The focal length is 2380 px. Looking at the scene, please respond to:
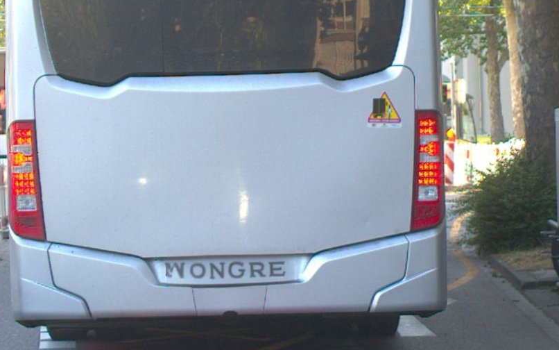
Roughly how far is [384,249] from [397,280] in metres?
0.19

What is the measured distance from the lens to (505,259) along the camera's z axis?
26236mm

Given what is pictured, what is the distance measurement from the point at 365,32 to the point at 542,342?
4.02 metres

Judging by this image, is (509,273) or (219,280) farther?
(509,273)

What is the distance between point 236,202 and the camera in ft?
43.0

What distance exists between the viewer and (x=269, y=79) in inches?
514

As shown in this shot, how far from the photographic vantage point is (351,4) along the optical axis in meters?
13.0

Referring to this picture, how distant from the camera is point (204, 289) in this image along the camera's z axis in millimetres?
13090

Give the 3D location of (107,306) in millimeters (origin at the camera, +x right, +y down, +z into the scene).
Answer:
(-948, 720, 13093)

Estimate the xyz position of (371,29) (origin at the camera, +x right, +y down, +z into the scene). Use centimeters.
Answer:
(51, -80, 1314)

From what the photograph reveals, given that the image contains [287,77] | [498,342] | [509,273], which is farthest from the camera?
[509,273]

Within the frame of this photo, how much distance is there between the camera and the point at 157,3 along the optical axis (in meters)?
13.0

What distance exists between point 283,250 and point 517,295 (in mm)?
7943

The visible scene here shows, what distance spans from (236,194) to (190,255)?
1.37 ft

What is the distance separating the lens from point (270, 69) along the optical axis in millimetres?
13087

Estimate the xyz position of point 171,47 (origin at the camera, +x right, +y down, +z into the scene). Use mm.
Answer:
(-591, -695, 13049)

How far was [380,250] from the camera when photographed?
13123 mm

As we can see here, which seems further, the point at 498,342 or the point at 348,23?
the point at 498,342

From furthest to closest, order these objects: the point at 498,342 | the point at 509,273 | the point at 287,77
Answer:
the point at 509,273, the point at 498,342, the point at 287,77

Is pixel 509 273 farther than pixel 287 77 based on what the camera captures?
Yes

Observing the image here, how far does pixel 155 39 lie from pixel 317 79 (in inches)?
36.1

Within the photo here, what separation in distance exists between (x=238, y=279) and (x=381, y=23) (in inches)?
63.1

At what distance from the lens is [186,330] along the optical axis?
1375cm
